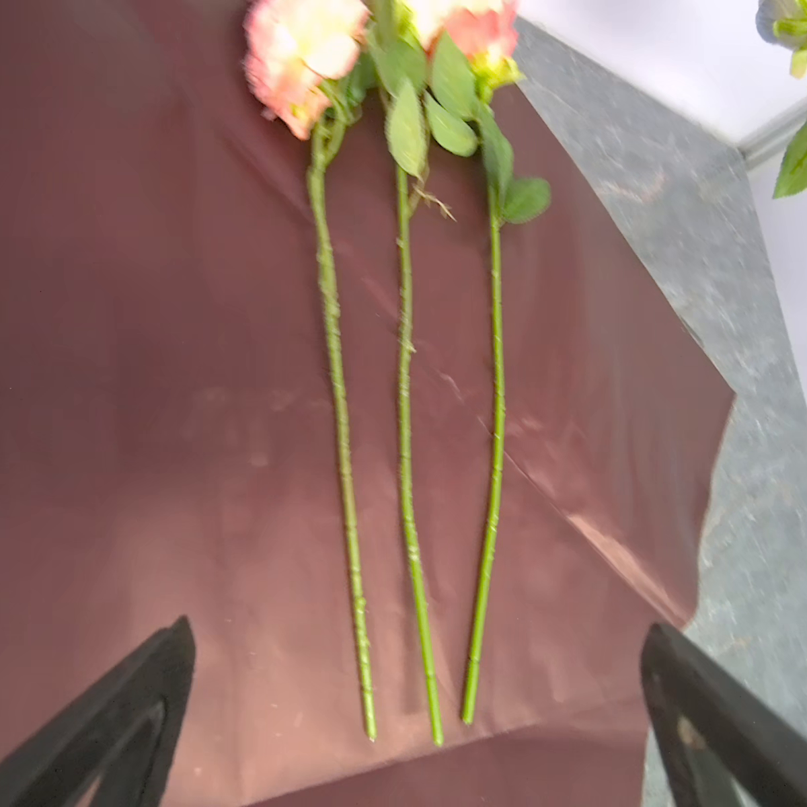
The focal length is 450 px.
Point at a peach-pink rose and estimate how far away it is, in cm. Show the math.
Location: (304, 35)
Opposite edges: (245, 69), (350, 69)
Size in pixels = 350 - 245 = 105 px
Physical size ~ 6.1 cm
Distance from the camera = focal length * physical size / size in pixels = 450 * 6.1 / 105 = 26.1 cm
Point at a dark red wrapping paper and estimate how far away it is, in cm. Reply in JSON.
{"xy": [44, 421], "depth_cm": 20.0}
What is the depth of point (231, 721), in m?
0.207
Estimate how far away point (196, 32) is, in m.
0.278
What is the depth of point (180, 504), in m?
0.218
